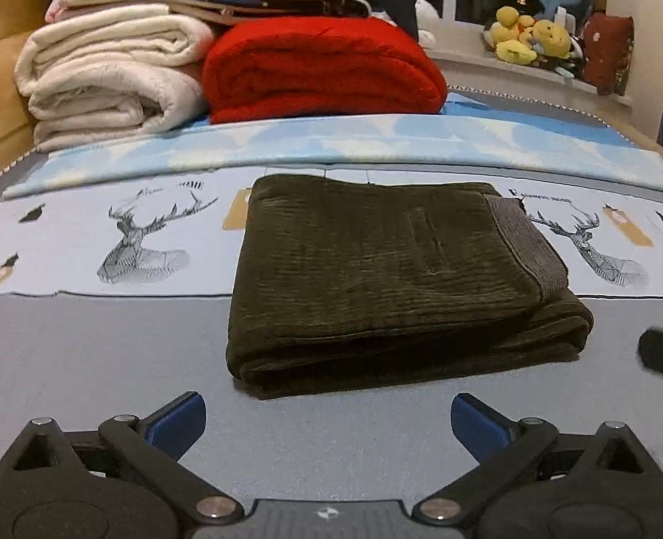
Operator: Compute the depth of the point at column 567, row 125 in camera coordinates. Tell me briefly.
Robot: The depth is 0.990 metres.
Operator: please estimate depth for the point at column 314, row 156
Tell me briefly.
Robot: The depth is 0.653 metres.
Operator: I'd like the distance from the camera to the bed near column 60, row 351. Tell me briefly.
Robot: About 0.303 metres.
